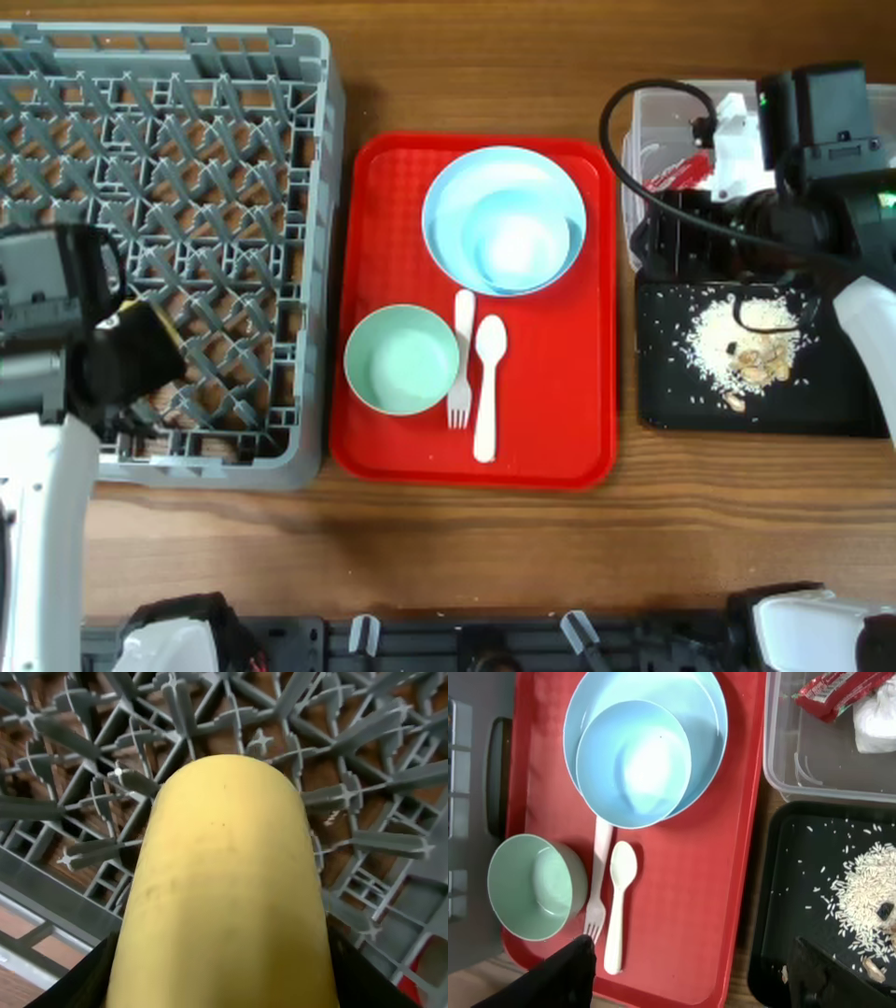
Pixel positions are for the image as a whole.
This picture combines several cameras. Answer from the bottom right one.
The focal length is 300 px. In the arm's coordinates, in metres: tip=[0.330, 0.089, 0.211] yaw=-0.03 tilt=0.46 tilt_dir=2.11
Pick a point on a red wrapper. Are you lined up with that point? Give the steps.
Red wrapper: pixel (834, 686)
Where the gripper would land: (746, 866)
Error right in the picture ≈ 0.071 m
Error up in the picture ≈ 0.155 m
Picture right, in the arm's axes = (cos(yaw), sin(yaw)) = (cos(-0.03), sin(-0.03)) = (1.000, -0.030)
Picture up, in the arm's axes = (-sin(yaw), cos(yaw)) = (0.030, 1.000)
Move = error right × picture right + error up × picture up = 0.071 × (1.000, -0.030) + 0.155 × (0.030, 1.000) = (0.076, 0.153) m
Goal = tip + move = (0.330, 0.089) + (0.076, 0.153) = (0.406, 0.242) m
Length of the move = √(0.076² + 0.153²) = 0.171 m
Lined up (within 0.02 m)? 0.171 ≥ 0.02, so no
